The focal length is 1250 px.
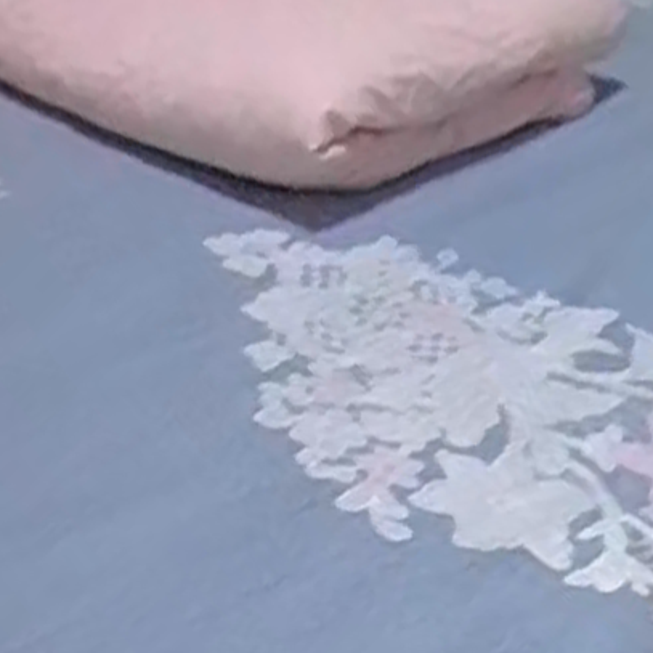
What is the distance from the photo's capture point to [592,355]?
0.83 metres

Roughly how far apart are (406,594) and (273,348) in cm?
23.4

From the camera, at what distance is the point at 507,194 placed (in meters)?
1.00

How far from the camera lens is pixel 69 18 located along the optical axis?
0.99m

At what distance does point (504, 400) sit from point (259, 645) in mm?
265

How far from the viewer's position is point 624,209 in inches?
38.81

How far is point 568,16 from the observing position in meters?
1.16

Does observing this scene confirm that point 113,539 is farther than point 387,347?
No

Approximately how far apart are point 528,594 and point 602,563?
47 mm

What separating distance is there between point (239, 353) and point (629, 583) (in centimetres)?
28.6

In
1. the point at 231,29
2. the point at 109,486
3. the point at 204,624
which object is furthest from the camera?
the point at 231,29

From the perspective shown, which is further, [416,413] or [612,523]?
[416,413]

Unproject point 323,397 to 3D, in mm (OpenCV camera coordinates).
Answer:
(-2, 44, 777)

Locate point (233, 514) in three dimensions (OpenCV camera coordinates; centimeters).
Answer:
(-4.9, 10.0, 66.3)

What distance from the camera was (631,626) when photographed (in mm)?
608

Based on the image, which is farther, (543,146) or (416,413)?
(543,146)

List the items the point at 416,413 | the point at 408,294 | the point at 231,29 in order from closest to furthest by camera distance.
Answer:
the point at 416,413
the point at 408,294
the point at 231,29

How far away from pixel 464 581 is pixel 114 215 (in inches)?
17.73

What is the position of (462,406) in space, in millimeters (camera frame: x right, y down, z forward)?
(83, 50, 776)

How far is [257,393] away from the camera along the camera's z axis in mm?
768

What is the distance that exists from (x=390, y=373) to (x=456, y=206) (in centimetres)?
22.5

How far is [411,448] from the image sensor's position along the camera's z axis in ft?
2.42

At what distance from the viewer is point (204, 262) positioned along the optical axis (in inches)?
35.52
